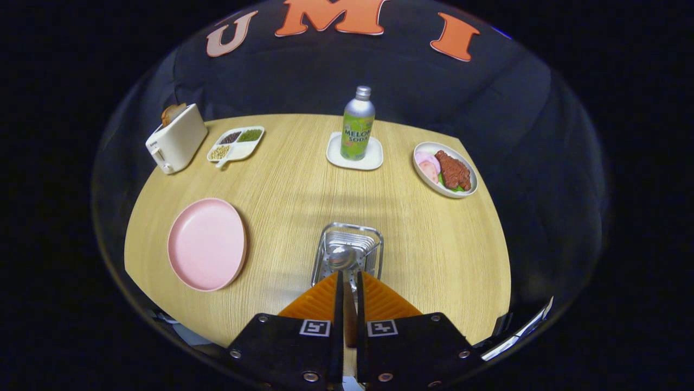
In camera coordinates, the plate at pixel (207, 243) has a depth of 250 millimeters.
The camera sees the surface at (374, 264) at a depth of 273 millimeters.
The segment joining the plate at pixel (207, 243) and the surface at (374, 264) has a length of 318 millimeters.
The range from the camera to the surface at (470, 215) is 357 millimeters.
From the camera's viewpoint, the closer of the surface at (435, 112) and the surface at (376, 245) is the surface at (376, 245).
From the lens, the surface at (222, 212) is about 287 millimeters away.
